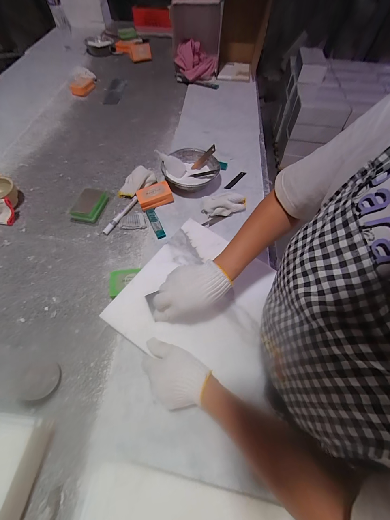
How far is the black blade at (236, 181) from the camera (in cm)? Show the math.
Edge pixels: (226, 189), (244, 172)
True span across the line of sight ≈ 7.8 cm
Span in pixels = √((244 − 226)² + (189 − 172)²) = 25 px
Focal length ≈ 230 px
Distance = focal length × true span ÷ span in pixels = 230 × 7.8 ÷ 25 = 71.8 cm
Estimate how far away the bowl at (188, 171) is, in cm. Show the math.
Edge pixels: (161, 168), (219, 168)
True span across the line of sight ≈ 17.2 cm
Span in pixels = 219 − 161 = 58 px
Distance = focal length × true span ÷ span in pixels = 230 × 17.2 ÷ 58 = 68.2 cm
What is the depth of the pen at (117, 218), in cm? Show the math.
Edge pixels: (137, 197), (103, 234)
True span across the line of sight ≈ 13.5 cm
Span in pixels = √((137 − 103)² + (234 − 197)²) = 50 px
Distance = focal length × true span ÷ span in pixels = 230 × 13.5 ÷ 50 = 62.1 cm
